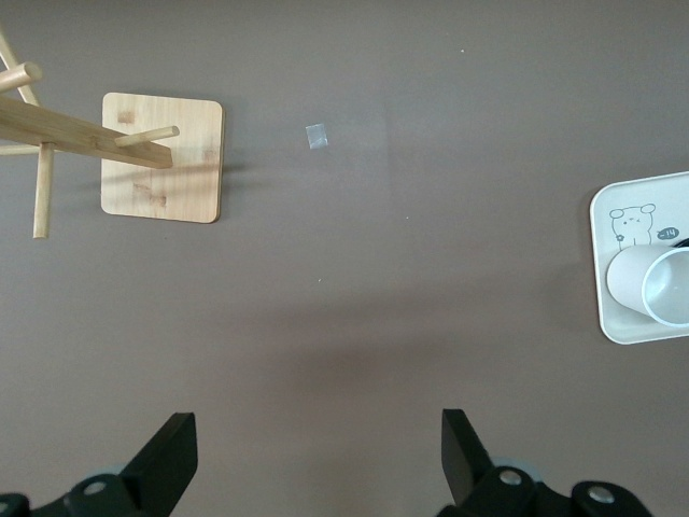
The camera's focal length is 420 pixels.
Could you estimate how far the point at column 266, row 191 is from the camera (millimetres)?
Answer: Roughly 560 mm.
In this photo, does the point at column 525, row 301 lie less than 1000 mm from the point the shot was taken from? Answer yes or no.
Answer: Yes.
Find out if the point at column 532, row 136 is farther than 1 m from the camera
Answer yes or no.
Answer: No.
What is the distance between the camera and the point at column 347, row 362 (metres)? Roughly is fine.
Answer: Roughly 0.59 m.
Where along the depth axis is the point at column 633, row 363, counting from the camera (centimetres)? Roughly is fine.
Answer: Roughly 57 cm.
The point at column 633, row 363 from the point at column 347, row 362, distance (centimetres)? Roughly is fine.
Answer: Roughly 40 cm.
